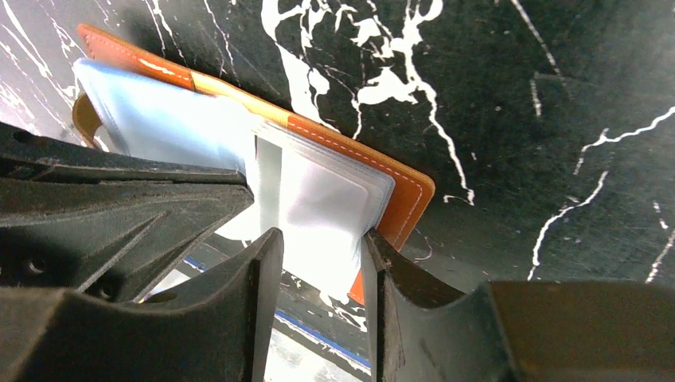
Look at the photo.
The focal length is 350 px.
* **the spot at pixel (509,180) distance from lens (inches):** 4.0
* **spatial distance the spot at pixel (460,177) to the spot at pixel (231,154) (inches):** 3.8
* **viewer distance to the spot at pixel (252,208) (inches):** 6.8
* **the spot at pixel (528,128)–the spot at pixel (302,18) distance (inches):** 2.7
